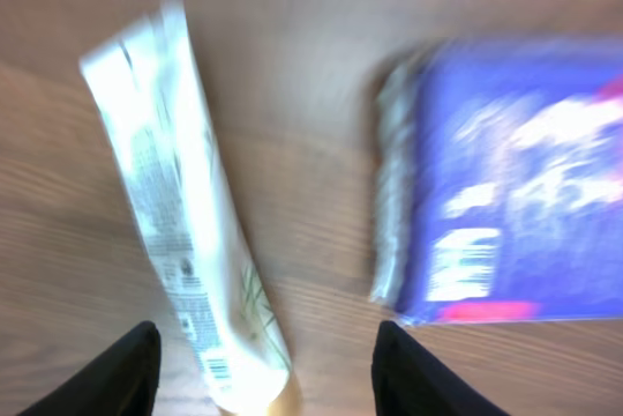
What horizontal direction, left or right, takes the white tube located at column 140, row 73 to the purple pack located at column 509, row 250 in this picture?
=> right
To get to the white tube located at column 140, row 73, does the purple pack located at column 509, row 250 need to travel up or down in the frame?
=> up
